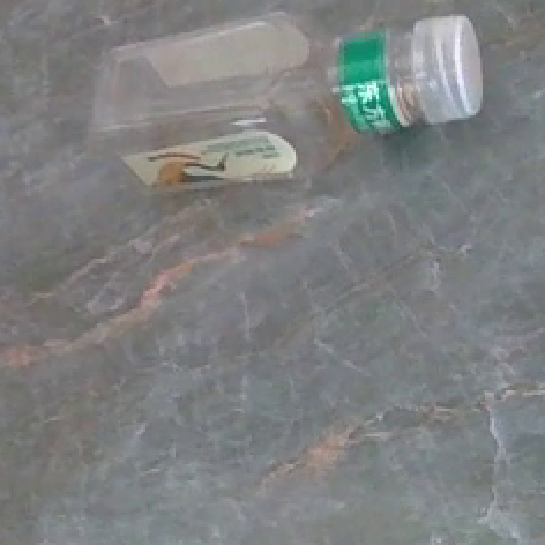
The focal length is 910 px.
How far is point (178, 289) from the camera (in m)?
0.404
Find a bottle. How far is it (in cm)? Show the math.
Position in the image: (296, 98)
Edges: (93, 134), (480, 51)
Span in pixels = sqrt((480 - 93)^2 + (134 - 51)^2) = 396 px
Actual span: about 16.2 cm
Distance = focal length * actual span / span in pixels = 910 * 16.2 / 396 = 37.2 cm
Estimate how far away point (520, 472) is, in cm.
29.6
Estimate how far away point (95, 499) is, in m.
0.373
